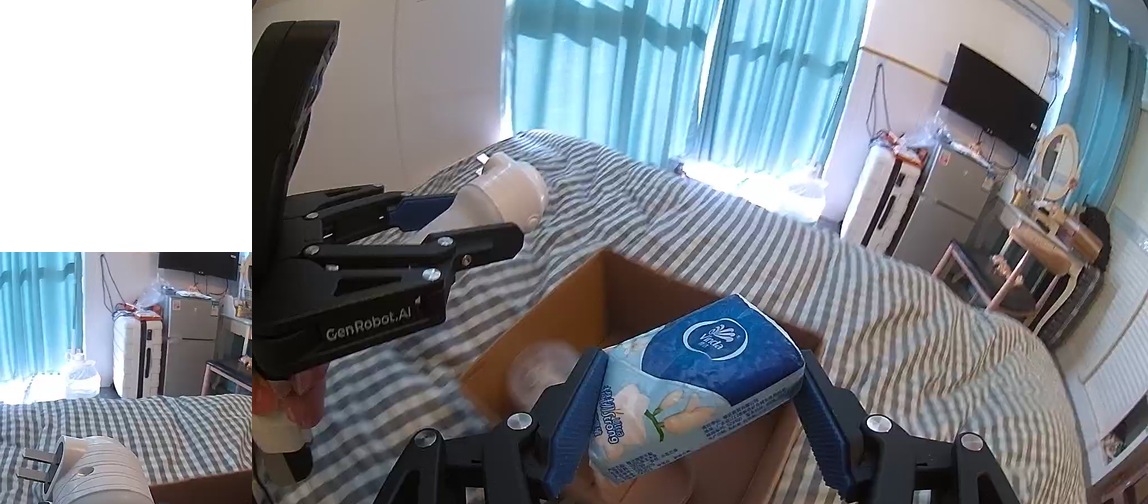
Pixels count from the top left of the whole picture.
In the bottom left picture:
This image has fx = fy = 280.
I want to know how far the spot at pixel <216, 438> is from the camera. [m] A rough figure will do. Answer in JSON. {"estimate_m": 0.5}
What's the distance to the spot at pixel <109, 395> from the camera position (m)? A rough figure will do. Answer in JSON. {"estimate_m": 2.2}
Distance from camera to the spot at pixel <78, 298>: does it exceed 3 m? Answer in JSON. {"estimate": false}
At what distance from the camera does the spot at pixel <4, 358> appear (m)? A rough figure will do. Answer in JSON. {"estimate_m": 2.2}
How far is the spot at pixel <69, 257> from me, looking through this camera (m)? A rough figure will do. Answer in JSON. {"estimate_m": 2.1}
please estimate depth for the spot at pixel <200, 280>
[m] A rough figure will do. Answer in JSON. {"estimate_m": 2.2}
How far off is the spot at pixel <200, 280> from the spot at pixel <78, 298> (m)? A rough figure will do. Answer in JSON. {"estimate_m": 1.0}
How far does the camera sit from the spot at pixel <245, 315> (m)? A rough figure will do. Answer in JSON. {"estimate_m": 2.2}
